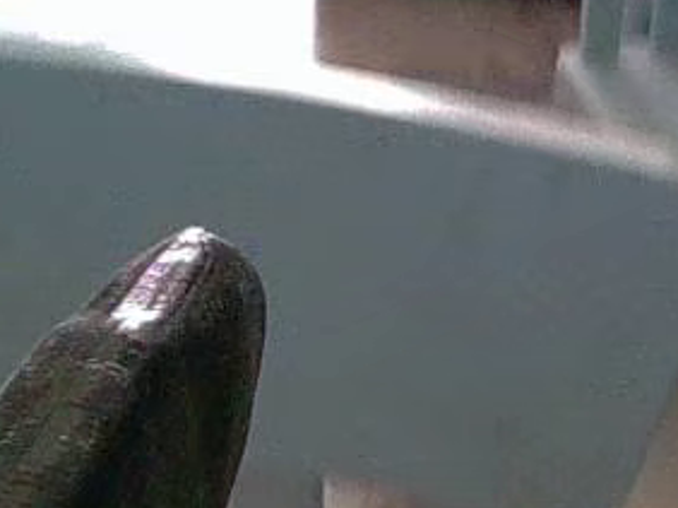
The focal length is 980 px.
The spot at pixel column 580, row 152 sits 0.361 meters from the camera.
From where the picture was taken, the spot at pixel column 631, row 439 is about 0.410 meters away.
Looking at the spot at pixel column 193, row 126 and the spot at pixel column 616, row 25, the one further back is the spot at pixel column 616, row 25.
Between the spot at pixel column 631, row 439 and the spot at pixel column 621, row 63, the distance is 0.800 meters.
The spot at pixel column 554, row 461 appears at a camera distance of 0.428 meters.
